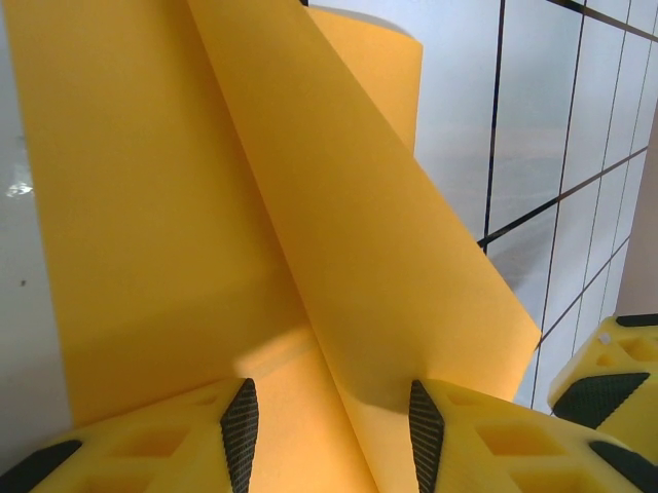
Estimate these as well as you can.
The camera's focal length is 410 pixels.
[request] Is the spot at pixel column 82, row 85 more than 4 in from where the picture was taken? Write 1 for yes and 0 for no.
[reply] 0
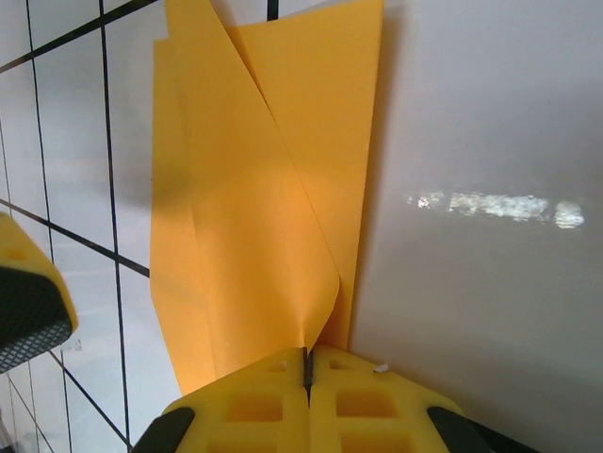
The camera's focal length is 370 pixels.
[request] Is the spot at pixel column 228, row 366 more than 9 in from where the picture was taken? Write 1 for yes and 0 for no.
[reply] 0
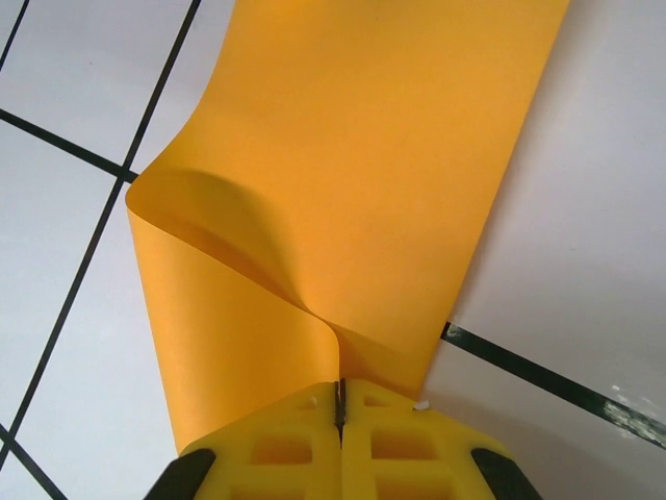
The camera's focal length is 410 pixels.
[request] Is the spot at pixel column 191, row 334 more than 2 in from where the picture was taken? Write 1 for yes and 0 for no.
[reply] 1
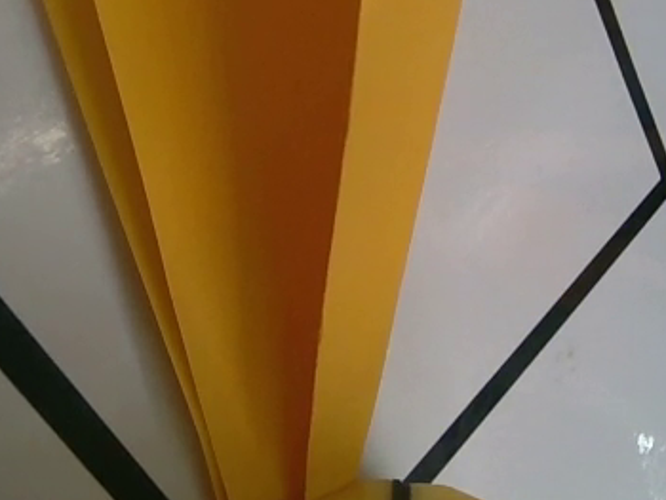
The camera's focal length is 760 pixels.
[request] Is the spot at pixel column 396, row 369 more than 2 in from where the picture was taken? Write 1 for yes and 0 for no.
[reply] 1
